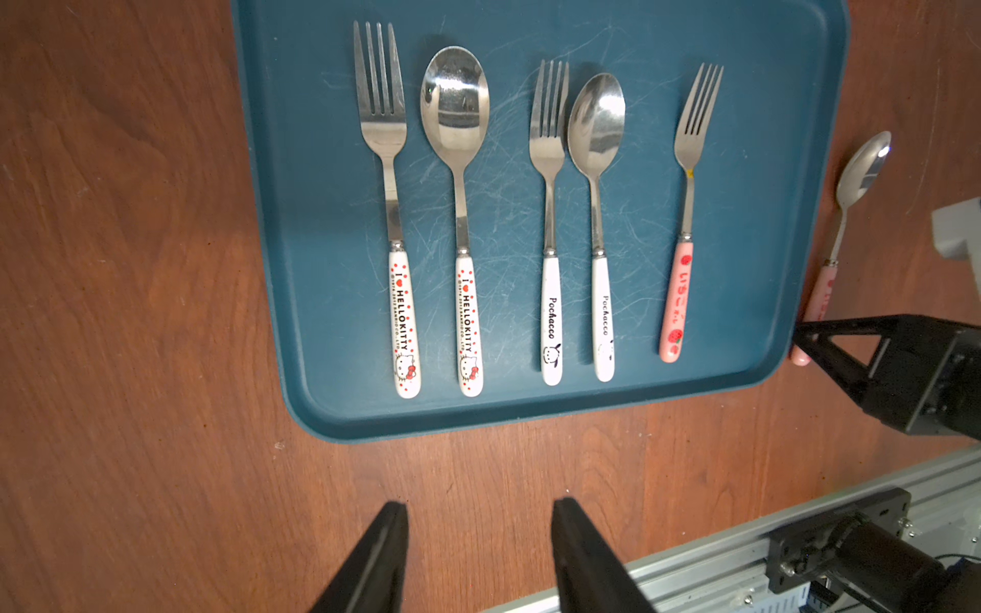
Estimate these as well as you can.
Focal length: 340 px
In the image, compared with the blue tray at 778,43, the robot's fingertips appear lower.
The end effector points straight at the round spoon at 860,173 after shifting 293 mm right and 56 mm up.
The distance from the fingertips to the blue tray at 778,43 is 327 mm.
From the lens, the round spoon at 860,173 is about 268 mm away.
